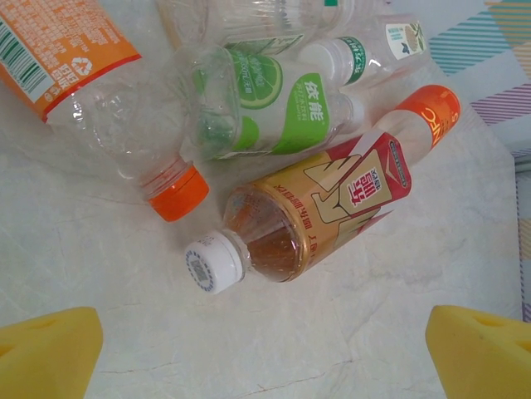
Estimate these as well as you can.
**Question:** In this wrist-cam shot, is the white-capped amber bottle located at 315,208 right of the fingers?
A) No B) Yes
**Answer:** B

**Question:** How far should I advance the hand so its fingertips are level with the white-capped amber bottle located at 315,208?
A) 20 centimeters B) 40 centimeters C) 10 centimeters
**Answer:** C

